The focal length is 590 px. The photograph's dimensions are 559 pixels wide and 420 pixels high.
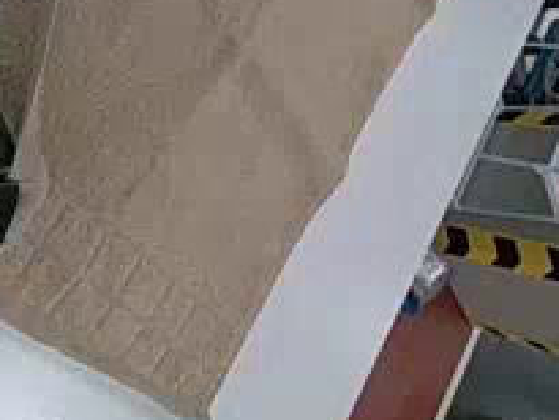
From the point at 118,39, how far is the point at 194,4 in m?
0.056

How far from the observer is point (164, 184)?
34.5 cm

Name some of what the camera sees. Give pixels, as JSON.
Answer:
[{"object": "ridged band", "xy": [107, 287]}]

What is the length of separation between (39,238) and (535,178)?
7.746ft

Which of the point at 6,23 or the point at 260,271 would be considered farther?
the point at 260,271

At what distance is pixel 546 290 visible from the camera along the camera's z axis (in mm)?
2328

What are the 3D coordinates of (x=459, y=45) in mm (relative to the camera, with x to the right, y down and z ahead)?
(177, -165, 600)

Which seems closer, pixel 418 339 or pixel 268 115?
pixel 268 115

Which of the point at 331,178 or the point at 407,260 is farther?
the point at 407,260

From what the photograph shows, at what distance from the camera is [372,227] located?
1.751 ft

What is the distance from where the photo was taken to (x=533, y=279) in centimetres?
232.0

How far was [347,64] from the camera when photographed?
1.504 ft

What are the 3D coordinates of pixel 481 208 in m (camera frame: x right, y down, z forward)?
(0.775, -0.009, 2.394)

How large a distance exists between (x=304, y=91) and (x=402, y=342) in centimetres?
219.1

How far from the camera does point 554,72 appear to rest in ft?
8.891

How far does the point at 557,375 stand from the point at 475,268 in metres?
2.535

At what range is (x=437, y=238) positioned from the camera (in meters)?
2.473

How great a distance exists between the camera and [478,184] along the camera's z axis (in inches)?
97.44
